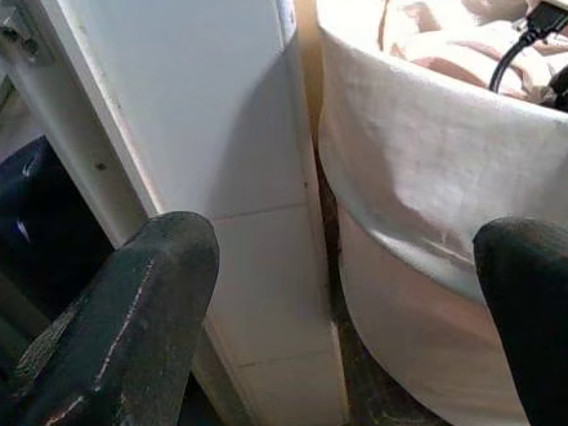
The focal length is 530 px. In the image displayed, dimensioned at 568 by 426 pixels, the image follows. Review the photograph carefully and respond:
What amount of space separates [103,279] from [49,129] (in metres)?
0.331

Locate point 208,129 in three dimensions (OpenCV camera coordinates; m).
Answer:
(-0.055, -0.061, 0.377)

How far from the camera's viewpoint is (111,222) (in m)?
0.447

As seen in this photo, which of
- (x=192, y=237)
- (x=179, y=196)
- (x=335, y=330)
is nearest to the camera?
(x=192, y=237)

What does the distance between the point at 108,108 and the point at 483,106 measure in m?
0.233

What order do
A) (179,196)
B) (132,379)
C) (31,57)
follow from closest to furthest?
(132,379) < (31,57) < (179,196)

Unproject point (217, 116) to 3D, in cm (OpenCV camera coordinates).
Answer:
(-4.8, -6.9, 37.0)

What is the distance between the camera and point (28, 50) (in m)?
0.318

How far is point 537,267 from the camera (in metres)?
0.080

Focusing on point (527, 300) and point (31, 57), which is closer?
point (527, 300)

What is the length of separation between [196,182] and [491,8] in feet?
1.018

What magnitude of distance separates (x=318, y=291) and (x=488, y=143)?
330mm

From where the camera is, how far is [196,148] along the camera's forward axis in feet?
1.279

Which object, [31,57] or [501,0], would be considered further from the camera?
[501,0]

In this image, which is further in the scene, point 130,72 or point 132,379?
point 130,72

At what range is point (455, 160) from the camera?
0.273 metres

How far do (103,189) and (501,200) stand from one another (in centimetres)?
29.9

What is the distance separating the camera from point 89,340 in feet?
0.207

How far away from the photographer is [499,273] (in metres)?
0.094

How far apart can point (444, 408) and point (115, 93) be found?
0.352 m

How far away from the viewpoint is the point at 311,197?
0.443 metres

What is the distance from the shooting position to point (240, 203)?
0.442 m

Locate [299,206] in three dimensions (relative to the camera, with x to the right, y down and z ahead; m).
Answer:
(0.013, -0.006, 0.451)
